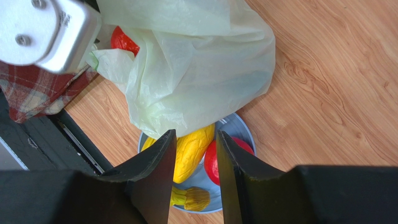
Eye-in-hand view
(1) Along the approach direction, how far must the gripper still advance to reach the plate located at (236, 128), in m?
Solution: 0.107m
